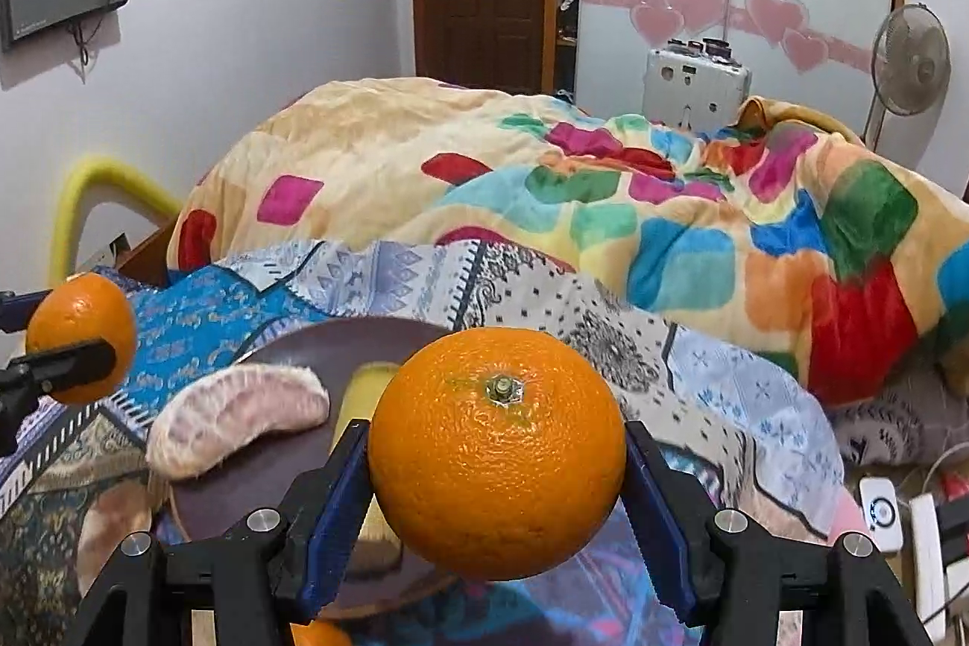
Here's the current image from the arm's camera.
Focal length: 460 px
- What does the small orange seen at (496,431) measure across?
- Something like 5.9 centimeters.
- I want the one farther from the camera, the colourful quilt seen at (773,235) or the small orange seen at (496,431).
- The more distant is the colourful quilt.
